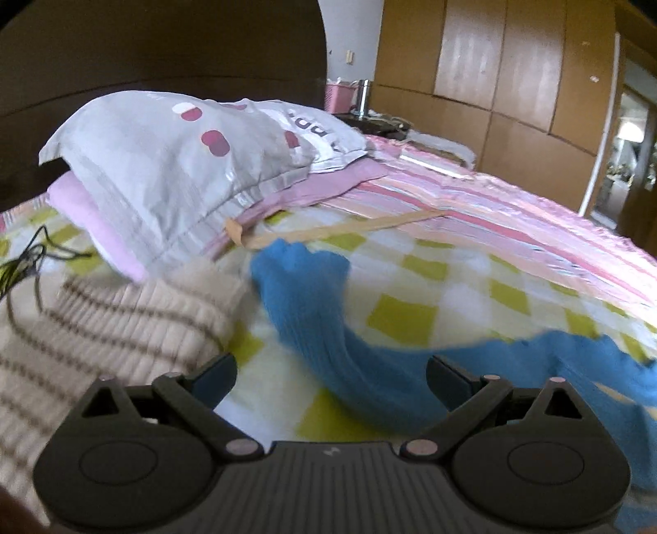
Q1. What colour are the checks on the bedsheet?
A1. Yellow-green and white

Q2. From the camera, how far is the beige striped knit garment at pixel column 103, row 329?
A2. 6.4 inches.

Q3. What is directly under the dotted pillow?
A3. A light purple pillow is under the dotted pillow.

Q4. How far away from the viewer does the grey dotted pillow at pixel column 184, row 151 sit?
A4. 10.9 inches.

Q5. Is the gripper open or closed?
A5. Open

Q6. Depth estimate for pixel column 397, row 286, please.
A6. 11.8 inches.

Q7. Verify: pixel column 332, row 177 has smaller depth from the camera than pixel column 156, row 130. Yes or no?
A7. No.

